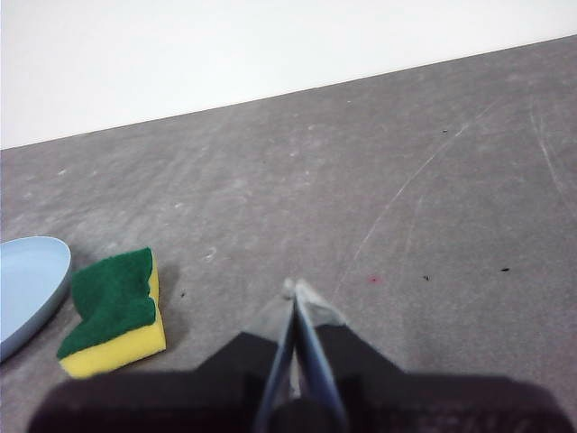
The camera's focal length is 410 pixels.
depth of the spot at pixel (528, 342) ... 0.235 m
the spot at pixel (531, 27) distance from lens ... 0.666 m
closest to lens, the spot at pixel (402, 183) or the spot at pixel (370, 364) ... the spot at pixel (370, 364)
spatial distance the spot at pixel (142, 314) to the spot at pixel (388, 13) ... 0.623 m
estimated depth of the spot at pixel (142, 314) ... 0.283 m
